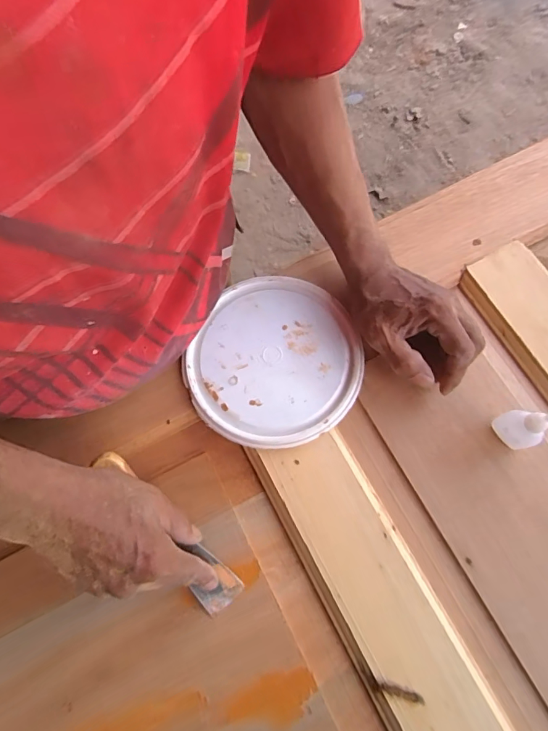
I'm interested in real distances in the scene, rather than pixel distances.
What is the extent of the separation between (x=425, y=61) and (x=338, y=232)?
1.663 metres

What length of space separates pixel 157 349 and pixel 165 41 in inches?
9.30

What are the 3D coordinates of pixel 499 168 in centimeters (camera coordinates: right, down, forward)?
(26.5, -23.1, 52.2)

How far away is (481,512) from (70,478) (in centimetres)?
34.6

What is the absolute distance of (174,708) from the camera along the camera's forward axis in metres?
0.366

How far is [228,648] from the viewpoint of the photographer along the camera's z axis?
0.379m

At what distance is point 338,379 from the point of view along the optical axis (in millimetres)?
435

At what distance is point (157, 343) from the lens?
14.96 inches

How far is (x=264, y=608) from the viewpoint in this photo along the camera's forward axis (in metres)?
0.388

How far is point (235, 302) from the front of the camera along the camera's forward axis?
46.5cm

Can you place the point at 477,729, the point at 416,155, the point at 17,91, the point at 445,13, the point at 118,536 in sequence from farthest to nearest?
the point at 445,13 → the point at 416,155 → the point at 477,729 → the point at 118,536 → the point at 17,91

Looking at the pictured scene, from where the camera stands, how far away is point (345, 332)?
45.2 centimetres

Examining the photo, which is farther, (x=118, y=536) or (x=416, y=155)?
(x=416, y=155)

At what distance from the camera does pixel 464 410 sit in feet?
1.439

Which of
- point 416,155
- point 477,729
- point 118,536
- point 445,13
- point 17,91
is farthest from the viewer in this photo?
point 445,13

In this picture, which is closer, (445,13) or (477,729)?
(477,729)

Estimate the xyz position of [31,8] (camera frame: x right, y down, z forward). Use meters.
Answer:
(-0.078, -0.115, 0.143)

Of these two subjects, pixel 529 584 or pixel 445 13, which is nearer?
pixel 529 584

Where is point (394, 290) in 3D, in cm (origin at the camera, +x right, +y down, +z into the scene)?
(11.1, -6.9, 41.0)

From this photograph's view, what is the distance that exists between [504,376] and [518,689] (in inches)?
10.63

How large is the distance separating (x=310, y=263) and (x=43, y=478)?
13.65 inches

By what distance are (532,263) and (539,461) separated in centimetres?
21.2

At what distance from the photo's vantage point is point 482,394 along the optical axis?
0.443 metres
